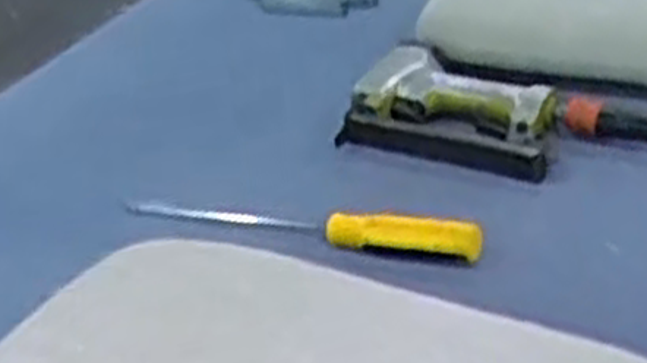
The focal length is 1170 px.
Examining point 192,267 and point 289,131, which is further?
point 289,131

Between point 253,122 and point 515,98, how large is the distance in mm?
347

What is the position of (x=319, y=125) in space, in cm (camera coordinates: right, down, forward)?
(-0.4, -6.0, 124.0)

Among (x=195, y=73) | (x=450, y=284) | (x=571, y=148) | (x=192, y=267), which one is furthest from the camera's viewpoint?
(x=195, y=73)

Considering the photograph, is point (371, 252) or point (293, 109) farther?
point (293, 109)

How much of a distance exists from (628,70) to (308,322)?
491 mm

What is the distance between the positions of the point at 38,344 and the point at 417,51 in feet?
1.502

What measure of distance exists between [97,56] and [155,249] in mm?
606

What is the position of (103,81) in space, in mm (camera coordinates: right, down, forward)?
(-253, -115, 1336)

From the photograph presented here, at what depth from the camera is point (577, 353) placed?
2.031ft

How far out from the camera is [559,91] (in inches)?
37.63

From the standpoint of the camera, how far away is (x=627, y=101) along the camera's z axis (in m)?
0.953

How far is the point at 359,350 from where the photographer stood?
2.105ft

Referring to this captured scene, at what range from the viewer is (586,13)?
1074 mm

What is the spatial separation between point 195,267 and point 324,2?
57.8 cm

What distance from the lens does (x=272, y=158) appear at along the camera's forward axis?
123.2cm

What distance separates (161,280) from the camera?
2.360ft

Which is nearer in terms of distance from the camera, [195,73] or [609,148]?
[609,148]

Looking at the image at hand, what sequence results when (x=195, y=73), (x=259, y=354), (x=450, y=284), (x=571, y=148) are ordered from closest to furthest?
(x=259, y=354), (x=450, y=284), (x=571, y=148), (x=195, y=73)

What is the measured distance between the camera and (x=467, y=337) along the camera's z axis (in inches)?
25.26

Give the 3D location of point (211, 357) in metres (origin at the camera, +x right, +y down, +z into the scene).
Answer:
(-0.061, 0.096, 0.643)

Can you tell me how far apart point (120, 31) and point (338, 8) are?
26.4 centimetres

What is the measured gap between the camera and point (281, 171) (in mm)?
1239
